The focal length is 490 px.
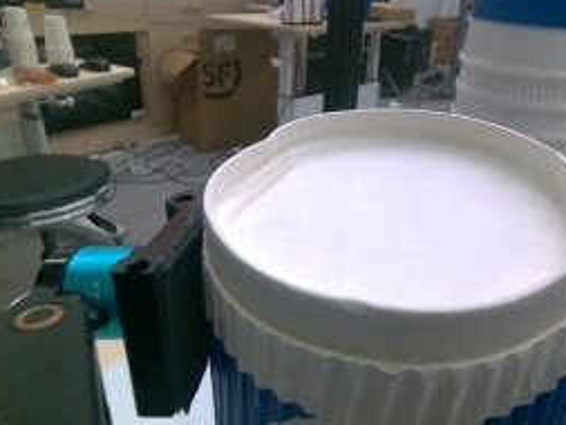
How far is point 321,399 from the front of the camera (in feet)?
0.21

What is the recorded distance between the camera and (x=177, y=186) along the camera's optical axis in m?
2.31

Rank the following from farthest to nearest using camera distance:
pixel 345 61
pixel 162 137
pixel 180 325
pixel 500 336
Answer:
pixel 162 137 → pixel 345 61 → pixel 180 325 → pixel 500 336

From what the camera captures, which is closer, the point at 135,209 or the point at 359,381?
the point at 359,381

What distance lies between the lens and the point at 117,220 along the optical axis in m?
2.01

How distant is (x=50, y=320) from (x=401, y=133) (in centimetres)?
7.7

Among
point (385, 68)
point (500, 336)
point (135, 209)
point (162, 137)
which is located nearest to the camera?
point (500, 336)

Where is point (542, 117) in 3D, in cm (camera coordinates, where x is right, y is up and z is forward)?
(13.3, 4.9, 23.5)

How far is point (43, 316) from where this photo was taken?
7.3cm

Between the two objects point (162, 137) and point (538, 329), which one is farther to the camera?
point (162, 137)

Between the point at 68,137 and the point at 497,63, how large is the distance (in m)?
2.64

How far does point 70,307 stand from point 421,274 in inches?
1.99

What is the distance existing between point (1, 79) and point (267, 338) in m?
1.51

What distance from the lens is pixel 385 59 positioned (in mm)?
3678

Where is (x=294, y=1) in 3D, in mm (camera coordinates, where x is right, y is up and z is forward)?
(53, 908, 2085)

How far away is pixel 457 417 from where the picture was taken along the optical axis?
0.198ft

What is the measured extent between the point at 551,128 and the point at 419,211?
0.658 feet

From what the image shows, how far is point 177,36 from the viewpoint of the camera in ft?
9.16

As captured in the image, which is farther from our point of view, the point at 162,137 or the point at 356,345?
the point at 162,137

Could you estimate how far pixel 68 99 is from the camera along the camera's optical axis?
184.3cm

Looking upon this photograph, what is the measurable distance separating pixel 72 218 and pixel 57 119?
5.518 ft

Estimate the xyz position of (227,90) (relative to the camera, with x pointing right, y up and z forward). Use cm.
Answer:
(-28.9, 65.1, 264.3)

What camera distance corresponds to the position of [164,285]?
78 mm
